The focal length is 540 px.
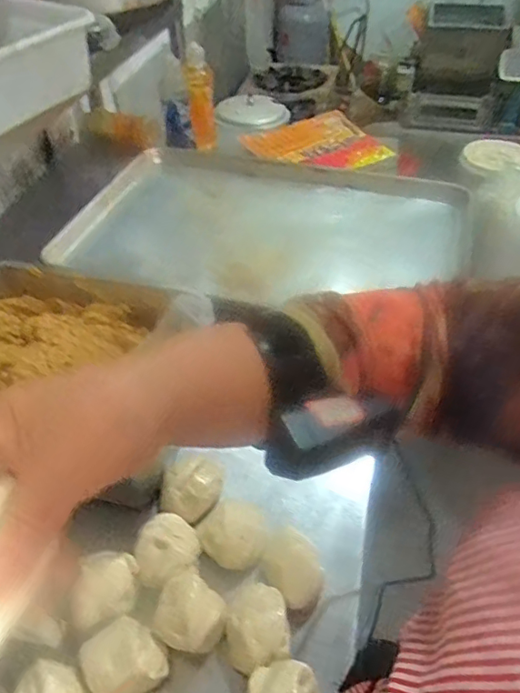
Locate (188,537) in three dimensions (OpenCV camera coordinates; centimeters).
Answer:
(-7.7, 20.6, 58.3)

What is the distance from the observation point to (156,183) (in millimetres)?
973

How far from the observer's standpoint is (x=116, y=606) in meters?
0.53

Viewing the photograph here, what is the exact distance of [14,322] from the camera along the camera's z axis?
2.351 ft

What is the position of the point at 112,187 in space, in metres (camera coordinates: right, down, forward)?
(-0.255, -0.273, 0.930)

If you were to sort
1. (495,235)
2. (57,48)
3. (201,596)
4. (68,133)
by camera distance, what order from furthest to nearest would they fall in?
1. (68,133)
2. (495,235)
3. (57,48)
4. (201,596)

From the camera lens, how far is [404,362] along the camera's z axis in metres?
0.30

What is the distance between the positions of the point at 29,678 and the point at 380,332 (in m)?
0.45

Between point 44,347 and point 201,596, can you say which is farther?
point 44,347

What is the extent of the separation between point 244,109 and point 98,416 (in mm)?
1917

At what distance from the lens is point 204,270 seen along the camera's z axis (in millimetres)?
798

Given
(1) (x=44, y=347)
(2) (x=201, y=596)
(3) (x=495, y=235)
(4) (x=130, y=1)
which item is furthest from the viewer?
(3) (x=495, y=235)

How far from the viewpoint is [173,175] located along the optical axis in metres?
1.01

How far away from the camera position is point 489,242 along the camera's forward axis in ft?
3.79

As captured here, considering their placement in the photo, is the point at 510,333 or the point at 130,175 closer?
the point at 510,333

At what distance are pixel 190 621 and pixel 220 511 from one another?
0.11m

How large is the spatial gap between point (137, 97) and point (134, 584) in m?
1.32

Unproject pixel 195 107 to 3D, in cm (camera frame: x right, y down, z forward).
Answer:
(-14.4, -53.5, 121.0)

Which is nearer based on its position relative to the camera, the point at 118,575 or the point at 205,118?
the point at 118,575

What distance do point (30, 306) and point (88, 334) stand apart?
116 mm

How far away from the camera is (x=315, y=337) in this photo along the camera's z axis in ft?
0.97

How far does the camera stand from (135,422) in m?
0.24

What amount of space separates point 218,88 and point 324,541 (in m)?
2.17
